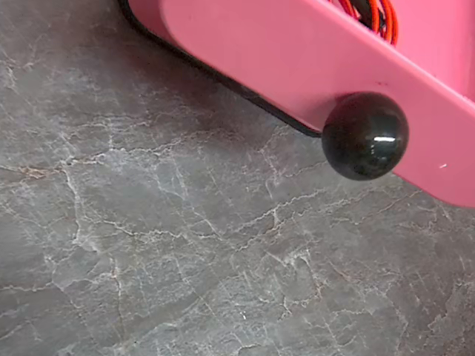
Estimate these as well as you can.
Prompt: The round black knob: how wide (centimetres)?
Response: 3.0

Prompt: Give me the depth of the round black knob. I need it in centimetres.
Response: 17.8

